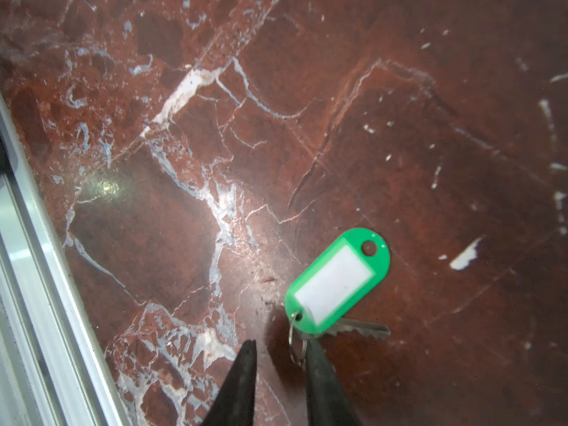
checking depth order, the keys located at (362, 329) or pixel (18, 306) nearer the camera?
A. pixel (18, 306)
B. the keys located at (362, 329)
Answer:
B. the keys located at (362, 329)
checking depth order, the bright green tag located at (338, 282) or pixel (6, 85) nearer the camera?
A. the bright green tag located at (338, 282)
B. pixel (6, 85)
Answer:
A. the bright green tag located at (338, 282)
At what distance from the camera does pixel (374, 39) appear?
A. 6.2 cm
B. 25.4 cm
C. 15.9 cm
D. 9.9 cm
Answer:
D. 9.9 cm
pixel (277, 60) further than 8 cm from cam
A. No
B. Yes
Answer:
B. Yes
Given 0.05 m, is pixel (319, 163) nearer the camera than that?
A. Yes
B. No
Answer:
B. No
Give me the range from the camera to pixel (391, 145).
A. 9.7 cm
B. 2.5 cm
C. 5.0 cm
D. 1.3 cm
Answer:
A. 9.7 cm
